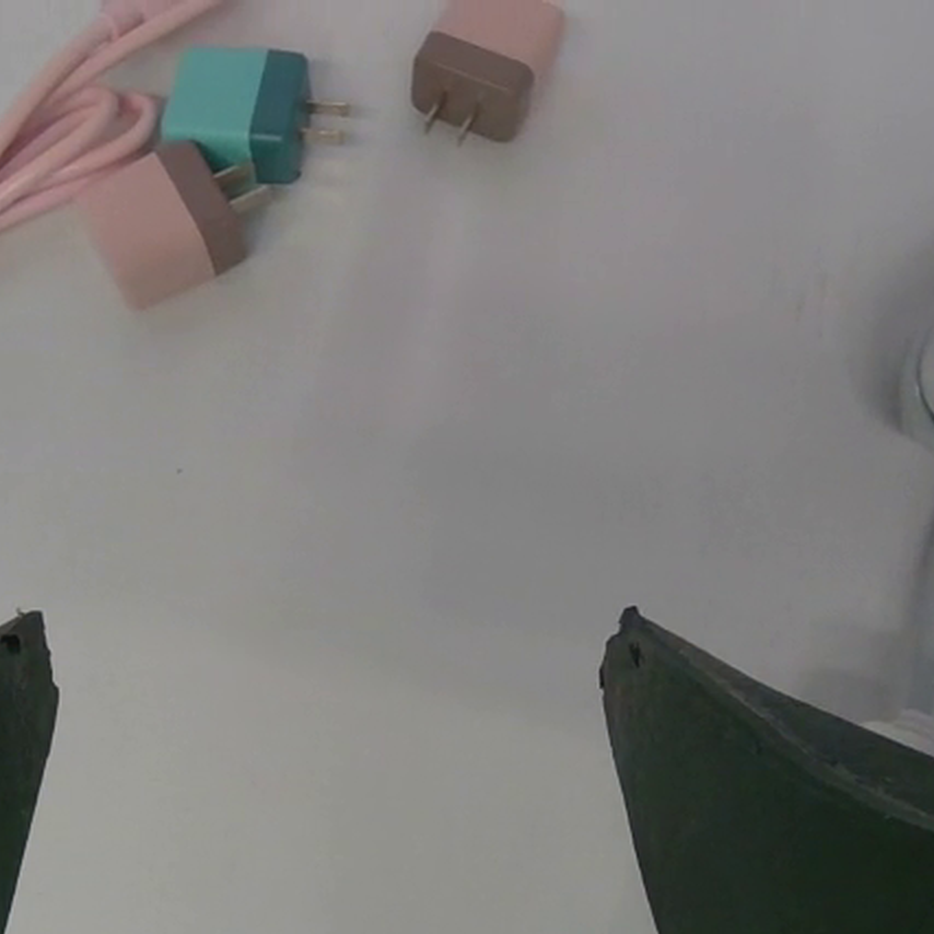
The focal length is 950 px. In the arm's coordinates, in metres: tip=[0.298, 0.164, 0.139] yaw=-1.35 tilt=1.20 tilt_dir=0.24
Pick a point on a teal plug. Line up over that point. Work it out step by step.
Teal plug: pixel (248, 112)
Going straight down, the gripper lands at: (355, 720)
Error right in the image ≈ -0.035 m
Error up in the image ≈ 0.201 m
Image right, in the arm's axes = (cos(yaw), sin(yaw)) = (cos(-1.35), sin(-1.35)) = (0.219, -0.976)
Image up, in the arm's axes = (-sin(yaw), cos(yaw)) = (0.976, 0.219)
Move = error right · image right + error up · image up = -0.035 · (0.219, -0.976) + 0.201 · (0.976, 0.219) = (0.189, 0.078) m
Target = tip + move = (0.298, 0.164) + (0.189, 0.078) = (0.487, 0.242) m
Length of the move = √(0.189² + 0.078²) = 0.204 m
Lined up before the move (within 0.02 m)? 0.204 ≥ 0.02, so no
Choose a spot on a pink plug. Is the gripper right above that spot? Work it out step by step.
Pink plug: pixel (165, 224)
Going straight down, the gripper lands at: (355, 720)
Error right in the image ≈ -0.061 m
Error up in the image ≈ 0.156 m
Image right, in the arm's axes = (cos(yaw), sin(yaw)) = (cos(-1.35), sin(-1.35)) = (0.219, -0.976)
Image up, in the arm's axes = (-sin(yaw), cos(yaw)) = (0.976, 0.219)
Move = error right · image right + error up · image up = -0.061 · (0.219, -0.976) + 0.156 · (0.976, 0.219) = (0.139, 0.094) m
Target = tip + move = (0.298, 0.164) + (0.139, 0.094) = (0.437, 0.258) m
Length of the move = √(0.139² + 0.094²) = 0.168 m
Lined up (within 0.02 m)? 0.168 ≥ 0.02, so no
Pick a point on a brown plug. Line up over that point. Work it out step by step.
Brown plug: pixel (486, 57)
Going straight down, the gripper lands at: (355, 720)
Error right in the image ≈ 0.047 m
Error up in the image ≈ 0.221 m
Image right, in the arm's axes = (cos(yaw), sin(yaw)) = (cos(-1.35), sin(-1.35)) = (0.219, -0.976)
Image up, in the arm's axes = (-sin(yaw), cos(yaw)) = (0.976, 0.219)
Move = error right · image right + error up · image up = 0.047 · (0.219, -0.976) + 0.221 · (0.976, 0.219) = (0.226, 0.003) m
Target = tip + move = (0.298, 0.164) + (0.226, 0.003) = (0.524, 0.167) m
Length of the move = √(0.226² + 0.003²) = 0.226 m
Lined up before the move (within 0.02 m)? 0.226 ≥ 0.02, so no
